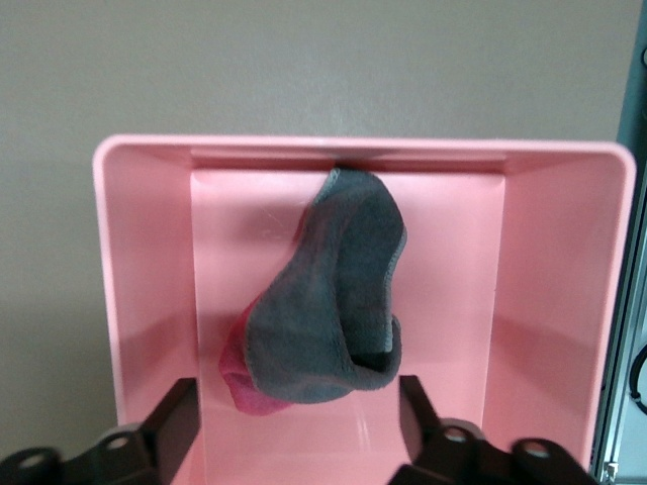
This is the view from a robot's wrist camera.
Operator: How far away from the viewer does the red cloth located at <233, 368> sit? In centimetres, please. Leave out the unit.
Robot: 26.3
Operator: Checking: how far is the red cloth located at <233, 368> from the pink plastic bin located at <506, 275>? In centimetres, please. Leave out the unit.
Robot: 20.4
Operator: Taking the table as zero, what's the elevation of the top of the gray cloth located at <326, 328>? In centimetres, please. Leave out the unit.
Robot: 6.9
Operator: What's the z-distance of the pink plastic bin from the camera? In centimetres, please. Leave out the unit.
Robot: 28.1
